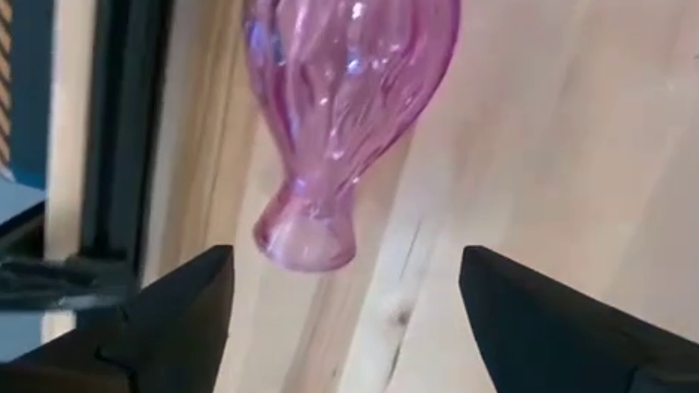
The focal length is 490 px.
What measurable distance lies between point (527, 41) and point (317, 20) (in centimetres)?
8.2

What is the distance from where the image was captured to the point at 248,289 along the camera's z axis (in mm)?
200

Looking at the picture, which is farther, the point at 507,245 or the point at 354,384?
the point at 354,384

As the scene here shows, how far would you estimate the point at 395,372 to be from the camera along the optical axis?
0.209 meters

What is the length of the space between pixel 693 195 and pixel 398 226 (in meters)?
0.103

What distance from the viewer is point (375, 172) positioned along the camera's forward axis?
18.2cm

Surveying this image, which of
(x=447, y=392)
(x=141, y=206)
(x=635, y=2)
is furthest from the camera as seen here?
(x=447, y=392)

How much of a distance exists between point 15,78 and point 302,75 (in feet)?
3.883

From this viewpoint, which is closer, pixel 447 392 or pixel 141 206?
pixel 141 206

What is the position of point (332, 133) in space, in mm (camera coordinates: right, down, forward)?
(-5, -17, 134)

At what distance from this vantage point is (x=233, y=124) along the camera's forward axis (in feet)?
0.586

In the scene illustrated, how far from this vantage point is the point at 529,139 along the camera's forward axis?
0.575 ft

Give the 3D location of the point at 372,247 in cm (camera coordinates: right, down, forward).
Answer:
(0.9, 2.0, 19.1)

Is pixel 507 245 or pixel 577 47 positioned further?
pixel 507 245

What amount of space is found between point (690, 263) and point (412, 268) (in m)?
0.100

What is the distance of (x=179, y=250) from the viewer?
0.196 metres

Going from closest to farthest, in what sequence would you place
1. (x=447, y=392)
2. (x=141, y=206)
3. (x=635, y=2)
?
(x=635, y=2)
(x=141, y=206)
(x=447, y=392)

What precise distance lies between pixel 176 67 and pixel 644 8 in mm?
159

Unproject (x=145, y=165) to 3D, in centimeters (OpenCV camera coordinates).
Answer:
(-8.0, -1.2, 18.2)

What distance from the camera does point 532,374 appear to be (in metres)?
0.083

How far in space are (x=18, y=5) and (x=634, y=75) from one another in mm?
1186

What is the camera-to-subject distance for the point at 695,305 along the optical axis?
0.192 metres

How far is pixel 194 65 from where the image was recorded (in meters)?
0.172
